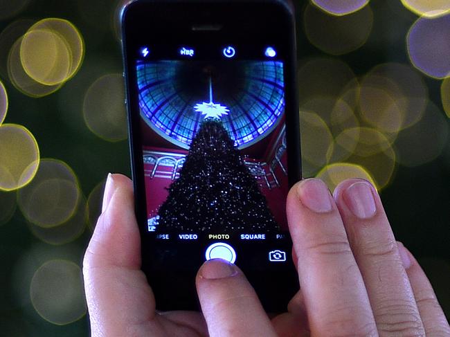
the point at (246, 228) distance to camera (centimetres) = 24.3
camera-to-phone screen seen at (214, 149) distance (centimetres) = 24.3
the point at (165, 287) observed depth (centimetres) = 23.8
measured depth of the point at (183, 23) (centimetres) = 24.4
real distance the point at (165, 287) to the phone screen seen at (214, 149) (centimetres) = 5.1
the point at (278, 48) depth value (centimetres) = 24.2
